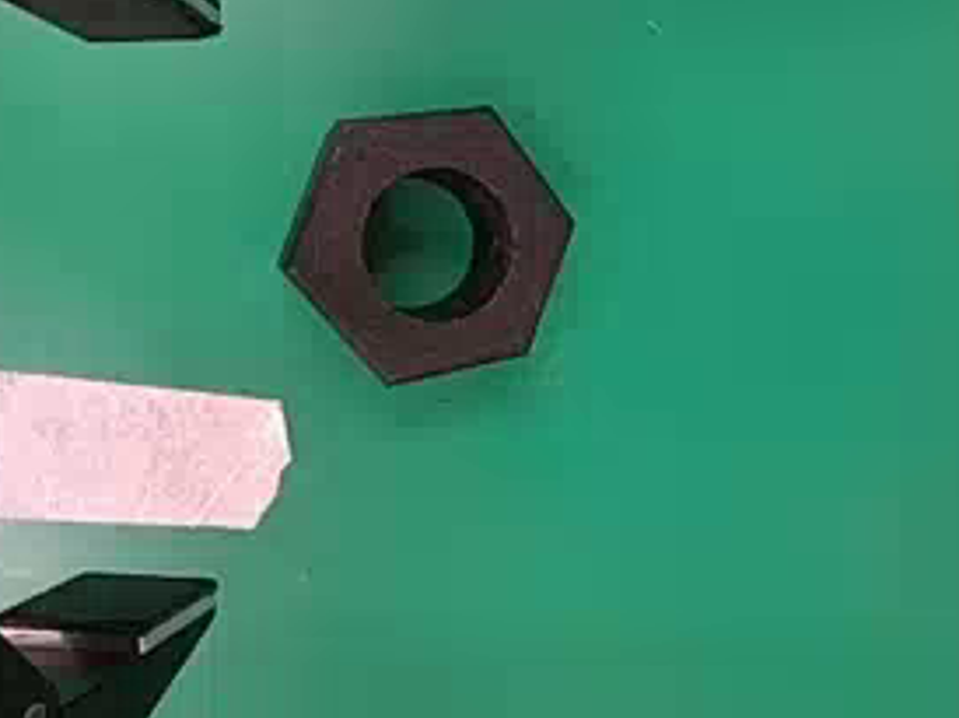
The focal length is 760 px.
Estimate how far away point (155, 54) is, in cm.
26.4
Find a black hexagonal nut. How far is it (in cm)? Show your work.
Location: (456, 152)
Endpoints: (379, 377), (476, 110)
Apparent span = √((476 - 379)² + (377 - 110)²) = 284 px
Physical span ≈ 9.4 cm
Distance = focal length · physical span / apparent span = 760 · 9.4 / 284 = 25.2 cm
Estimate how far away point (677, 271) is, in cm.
34.9
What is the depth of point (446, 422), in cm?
31.0
